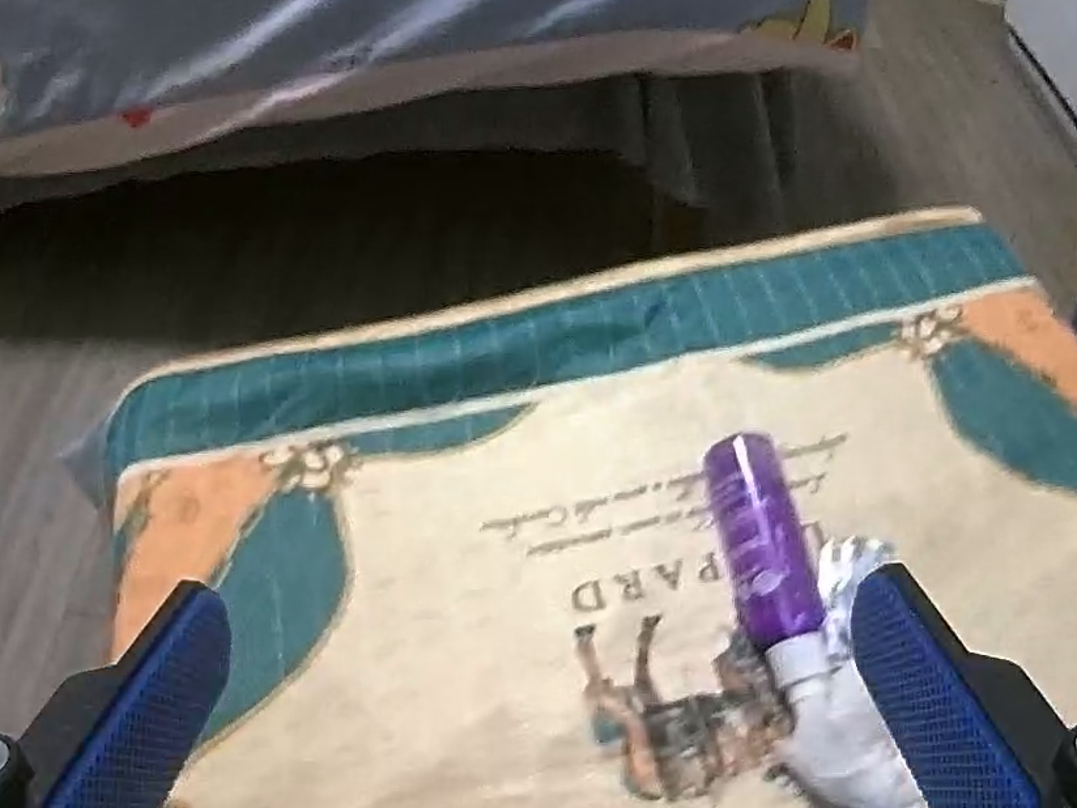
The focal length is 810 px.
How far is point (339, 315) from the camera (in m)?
0.75
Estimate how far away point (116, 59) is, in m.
0.57
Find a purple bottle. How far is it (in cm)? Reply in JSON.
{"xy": [773, 570], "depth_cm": 29.9}
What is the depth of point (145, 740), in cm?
8.1
